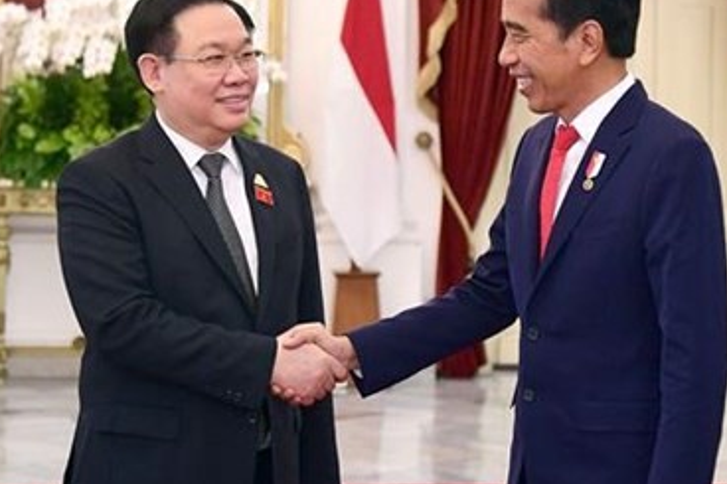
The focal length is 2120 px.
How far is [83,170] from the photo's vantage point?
3687mm

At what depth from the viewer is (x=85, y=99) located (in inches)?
401

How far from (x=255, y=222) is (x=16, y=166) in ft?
21.8

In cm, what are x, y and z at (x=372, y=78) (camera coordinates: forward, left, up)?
(1064, -4, 82)

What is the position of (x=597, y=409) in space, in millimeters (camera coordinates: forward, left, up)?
(3475, -384, -275)

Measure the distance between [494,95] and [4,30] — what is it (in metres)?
2.52

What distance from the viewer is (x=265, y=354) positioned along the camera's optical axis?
3635 millimetres

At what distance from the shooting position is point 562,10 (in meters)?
3.45

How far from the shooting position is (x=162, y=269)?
12.0 ft

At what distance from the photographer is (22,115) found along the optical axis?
10287mm

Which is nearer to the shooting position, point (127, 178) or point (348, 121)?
point (127, 178)

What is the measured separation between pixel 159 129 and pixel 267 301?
14.2 inches

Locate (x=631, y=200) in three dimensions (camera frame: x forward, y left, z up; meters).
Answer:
(3.44, -0.44, 0.07)

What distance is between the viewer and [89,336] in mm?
3634

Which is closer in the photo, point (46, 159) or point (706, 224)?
point (706, 224)

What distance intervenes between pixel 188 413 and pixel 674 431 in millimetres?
854

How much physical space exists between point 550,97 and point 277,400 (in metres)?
0.73

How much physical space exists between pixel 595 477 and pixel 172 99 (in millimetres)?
988

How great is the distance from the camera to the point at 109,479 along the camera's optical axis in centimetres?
364

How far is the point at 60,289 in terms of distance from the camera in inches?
424

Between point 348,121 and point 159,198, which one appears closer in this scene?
point 159,198
